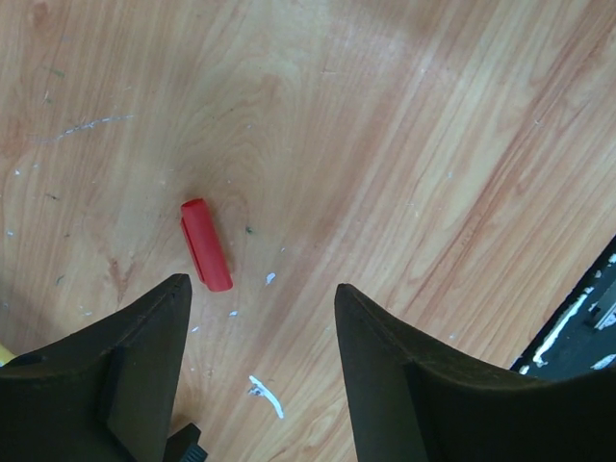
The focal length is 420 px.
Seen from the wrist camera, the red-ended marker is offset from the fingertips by 2.8 cm left.
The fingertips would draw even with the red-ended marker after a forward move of 3.4 cm.
